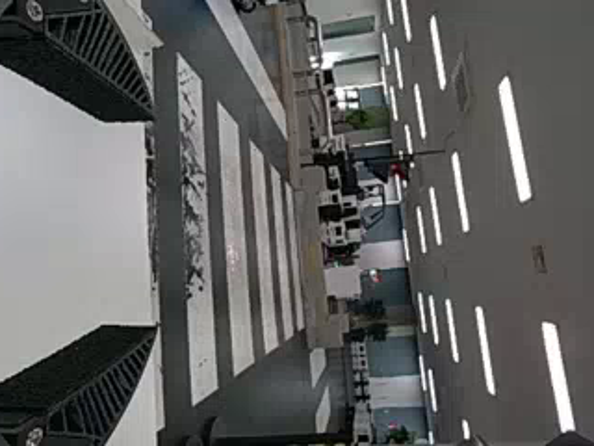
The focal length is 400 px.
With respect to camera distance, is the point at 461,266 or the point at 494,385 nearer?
the point at 494,385

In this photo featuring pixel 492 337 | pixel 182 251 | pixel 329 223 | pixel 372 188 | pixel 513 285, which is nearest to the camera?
pixel 182 251

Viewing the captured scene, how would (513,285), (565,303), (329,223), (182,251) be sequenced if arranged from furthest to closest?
(329,223) → (513,285) → (565,303) → (182,251)

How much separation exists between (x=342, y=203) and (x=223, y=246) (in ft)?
22.506

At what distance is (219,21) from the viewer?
3750 mm

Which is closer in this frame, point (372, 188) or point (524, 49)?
point (524, 49)

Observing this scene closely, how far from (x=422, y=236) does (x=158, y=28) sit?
929.0cm

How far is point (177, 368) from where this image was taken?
222.5 centimetres

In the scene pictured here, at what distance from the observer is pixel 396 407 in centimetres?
1403.9

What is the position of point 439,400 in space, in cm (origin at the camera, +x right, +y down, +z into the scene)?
(381.7, 477.4, 1078.7)

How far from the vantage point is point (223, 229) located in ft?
10.593

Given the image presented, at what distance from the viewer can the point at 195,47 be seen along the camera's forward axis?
3.056 metres

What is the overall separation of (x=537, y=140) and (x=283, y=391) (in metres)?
3.624

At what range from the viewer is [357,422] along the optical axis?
10.954 metres

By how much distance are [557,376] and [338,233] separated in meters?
6.172

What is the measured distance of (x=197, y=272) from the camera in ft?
8.616

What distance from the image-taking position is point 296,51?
25.119ft

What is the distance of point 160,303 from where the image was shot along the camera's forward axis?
6.968ft

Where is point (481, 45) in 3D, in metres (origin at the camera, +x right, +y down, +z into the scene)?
(2.171, -2.089, 4.689)

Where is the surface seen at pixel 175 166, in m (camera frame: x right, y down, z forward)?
(-0.751, -0.350, 2.490)

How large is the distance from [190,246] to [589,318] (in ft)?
9.735

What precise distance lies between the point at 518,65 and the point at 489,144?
122.7cm

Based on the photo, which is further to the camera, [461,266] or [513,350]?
[461,266]
